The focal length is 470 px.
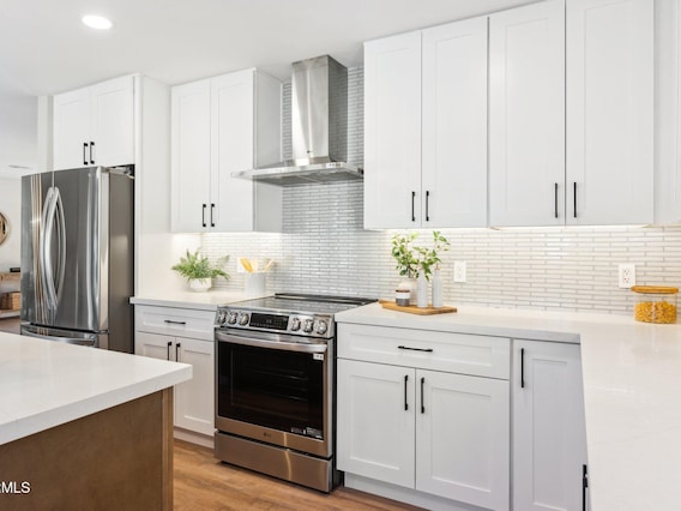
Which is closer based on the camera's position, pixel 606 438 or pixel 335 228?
pixel 606 438

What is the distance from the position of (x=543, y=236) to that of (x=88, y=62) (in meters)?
3.08

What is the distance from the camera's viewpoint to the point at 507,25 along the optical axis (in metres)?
2.43

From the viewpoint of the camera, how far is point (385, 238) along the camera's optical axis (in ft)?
10.1

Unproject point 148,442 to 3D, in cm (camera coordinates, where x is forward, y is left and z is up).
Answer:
(137, 57, -55)

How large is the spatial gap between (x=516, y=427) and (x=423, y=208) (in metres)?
1.19

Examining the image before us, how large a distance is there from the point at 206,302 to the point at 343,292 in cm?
91

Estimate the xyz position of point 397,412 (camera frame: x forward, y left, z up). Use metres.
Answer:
(2.36, -0.28, -0.78)

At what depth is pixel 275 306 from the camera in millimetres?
2793

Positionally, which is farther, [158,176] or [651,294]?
[158,176]

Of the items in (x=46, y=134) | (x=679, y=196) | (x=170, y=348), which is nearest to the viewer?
(x=679, y=196)

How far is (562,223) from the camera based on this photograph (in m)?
2.31

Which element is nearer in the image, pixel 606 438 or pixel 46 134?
pixel 606 438

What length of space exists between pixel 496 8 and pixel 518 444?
6.95ft

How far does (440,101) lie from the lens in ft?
8.48

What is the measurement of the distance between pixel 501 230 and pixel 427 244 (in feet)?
1.45

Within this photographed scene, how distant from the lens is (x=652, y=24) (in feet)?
7.06

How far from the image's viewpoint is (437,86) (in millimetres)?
2592

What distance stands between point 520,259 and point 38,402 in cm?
238

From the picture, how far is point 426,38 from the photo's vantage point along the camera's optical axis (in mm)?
2618

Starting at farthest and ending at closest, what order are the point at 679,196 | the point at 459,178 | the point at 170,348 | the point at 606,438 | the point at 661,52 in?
the point at 170,348, the point at 459,178, the point at 661,52, the point at 679,196, the point at 606,438

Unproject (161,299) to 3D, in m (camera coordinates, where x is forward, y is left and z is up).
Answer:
(3.14, 1.21, -0.30)

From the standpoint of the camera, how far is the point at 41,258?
3.29 metres
